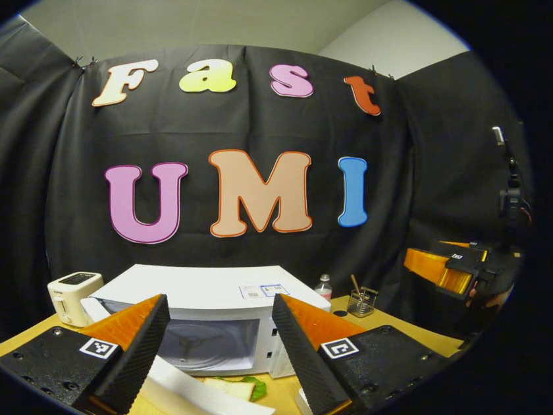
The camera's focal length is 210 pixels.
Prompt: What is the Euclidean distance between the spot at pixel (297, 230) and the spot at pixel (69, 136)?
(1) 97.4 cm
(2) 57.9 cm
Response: 1

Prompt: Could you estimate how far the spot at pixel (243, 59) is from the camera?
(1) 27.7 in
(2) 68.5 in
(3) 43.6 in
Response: 1

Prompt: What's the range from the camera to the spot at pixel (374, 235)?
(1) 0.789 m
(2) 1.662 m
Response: 1

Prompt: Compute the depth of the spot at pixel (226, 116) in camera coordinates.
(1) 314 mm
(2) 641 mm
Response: 2

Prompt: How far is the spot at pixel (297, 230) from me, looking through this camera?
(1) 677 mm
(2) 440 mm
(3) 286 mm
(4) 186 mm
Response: 1

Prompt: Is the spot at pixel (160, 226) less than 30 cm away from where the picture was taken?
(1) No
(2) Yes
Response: 1

